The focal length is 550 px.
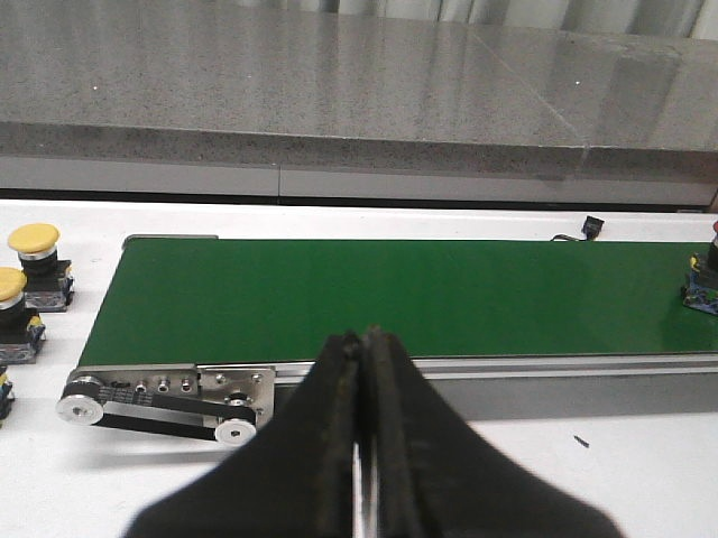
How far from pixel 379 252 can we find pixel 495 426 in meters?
0.173

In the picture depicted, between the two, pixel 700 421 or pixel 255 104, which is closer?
pixel 700 421

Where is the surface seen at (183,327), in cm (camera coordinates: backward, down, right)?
(-39.6, 6.0, -12.7)

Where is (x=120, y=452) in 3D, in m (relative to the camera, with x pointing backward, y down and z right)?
(-0.387, 0.145, -0.167)

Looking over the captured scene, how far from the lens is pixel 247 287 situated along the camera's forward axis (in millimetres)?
439

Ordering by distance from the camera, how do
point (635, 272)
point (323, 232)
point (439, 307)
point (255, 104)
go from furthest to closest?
point (255, 104)
point (323, 232)
point (635, 272)
point (439, 307)

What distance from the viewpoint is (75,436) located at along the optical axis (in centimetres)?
39.5

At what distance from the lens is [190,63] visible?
793 mm

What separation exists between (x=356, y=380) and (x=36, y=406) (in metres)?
0.401

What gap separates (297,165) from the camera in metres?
0.648

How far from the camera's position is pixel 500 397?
45.9 cm

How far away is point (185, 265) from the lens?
455mm

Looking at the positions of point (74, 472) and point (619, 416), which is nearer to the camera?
point (74, 472)

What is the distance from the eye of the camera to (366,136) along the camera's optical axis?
0.637 meters

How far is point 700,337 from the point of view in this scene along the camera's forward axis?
432 mm

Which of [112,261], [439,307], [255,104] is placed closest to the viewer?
[439,307]

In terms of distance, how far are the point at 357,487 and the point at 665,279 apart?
0.484m

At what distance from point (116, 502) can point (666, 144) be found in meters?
0.708

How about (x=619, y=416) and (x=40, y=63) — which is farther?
(x=40, y=63)

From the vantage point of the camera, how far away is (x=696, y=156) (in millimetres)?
695

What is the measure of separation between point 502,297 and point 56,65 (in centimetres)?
65.1

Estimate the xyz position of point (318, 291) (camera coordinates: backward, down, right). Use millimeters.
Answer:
(-443, 39, -34)

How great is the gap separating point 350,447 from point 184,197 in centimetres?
62.8
